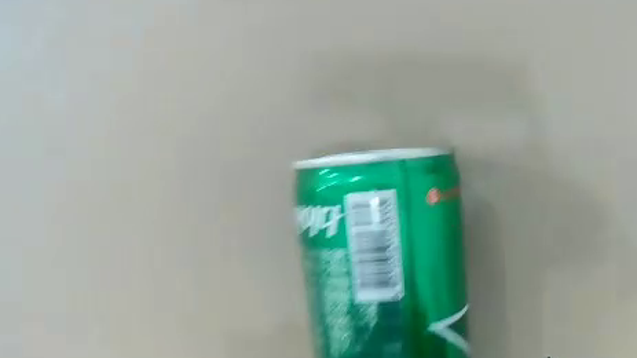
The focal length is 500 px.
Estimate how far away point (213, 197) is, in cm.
19.3
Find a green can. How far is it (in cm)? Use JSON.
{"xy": [379, 212], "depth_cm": 13.2}
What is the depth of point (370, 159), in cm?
13.2
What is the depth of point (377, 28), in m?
0.172
